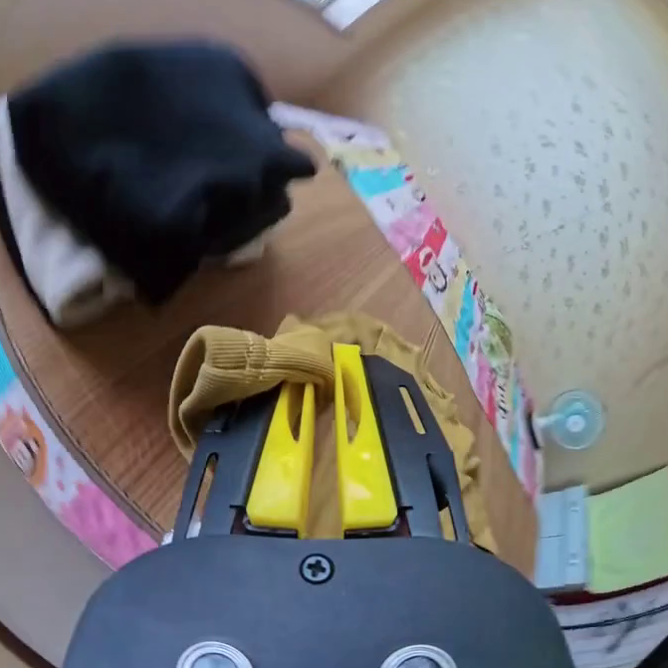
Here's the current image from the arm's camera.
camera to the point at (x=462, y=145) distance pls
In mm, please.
Looks like 1111 millimetres.
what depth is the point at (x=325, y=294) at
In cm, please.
Around 51.1 centimetres.
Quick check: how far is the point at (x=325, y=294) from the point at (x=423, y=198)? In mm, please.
roughly 1086 millimetres
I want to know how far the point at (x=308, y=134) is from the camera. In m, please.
It's 0.706 metres away.
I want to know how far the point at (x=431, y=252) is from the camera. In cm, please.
It's about 103.2 centimetres away.
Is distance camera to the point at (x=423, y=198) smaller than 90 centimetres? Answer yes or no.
no
